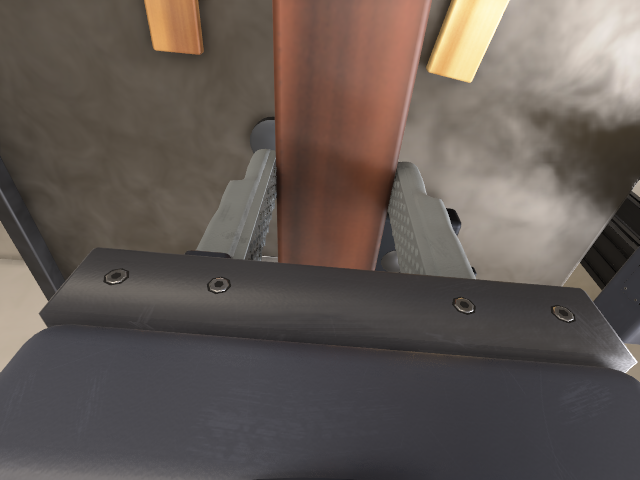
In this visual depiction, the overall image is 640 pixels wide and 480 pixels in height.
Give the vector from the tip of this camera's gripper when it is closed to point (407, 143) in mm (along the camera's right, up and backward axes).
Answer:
(100, 88, -271)

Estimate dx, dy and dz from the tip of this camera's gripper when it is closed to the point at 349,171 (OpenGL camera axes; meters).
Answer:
(0.006, -0.001, 0.016)

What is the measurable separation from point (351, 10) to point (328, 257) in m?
0.103

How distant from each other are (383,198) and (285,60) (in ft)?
0.218

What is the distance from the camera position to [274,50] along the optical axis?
120mm

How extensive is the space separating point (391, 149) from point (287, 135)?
1.60 inches

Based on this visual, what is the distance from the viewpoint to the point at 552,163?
0.441 meters

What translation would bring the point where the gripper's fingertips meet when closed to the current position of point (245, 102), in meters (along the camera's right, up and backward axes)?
(-0.092, 0.129, -0.248)

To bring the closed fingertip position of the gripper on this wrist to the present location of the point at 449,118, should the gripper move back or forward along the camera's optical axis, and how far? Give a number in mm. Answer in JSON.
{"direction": "forward", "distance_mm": 250}

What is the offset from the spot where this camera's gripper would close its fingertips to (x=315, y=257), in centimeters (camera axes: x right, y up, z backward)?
(-0.9, -3.8, -1.4)

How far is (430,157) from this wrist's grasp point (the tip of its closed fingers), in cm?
31.8

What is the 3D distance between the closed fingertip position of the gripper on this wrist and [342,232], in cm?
2.6

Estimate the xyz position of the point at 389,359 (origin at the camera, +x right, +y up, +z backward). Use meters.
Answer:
(0.012, -0.021, -0.061)

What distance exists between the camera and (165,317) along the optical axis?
2.56 inches

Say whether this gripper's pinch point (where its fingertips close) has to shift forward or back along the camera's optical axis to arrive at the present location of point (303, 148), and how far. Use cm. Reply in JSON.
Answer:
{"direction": "back", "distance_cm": 2.1}

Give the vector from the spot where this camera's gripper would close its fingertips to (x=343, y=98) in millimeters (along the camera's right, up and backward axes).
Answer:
(2, 21, 34)

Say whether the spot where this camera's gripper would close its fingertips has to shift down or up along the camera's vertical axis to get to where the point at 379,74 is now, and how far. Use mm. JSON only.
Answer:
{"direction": "up", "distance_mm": 28}

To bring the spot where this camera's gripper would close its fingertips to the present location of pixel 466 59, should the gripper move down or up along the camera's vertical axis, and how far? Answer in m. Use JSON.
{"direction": "up", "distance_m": 0.154}

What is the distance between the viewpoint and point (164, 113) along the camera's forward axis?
42.0cm

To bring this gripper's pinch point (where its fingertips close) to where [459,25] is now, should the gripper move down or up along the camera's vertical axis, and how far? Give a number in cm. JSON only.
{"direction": "up", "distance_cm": 17.8}
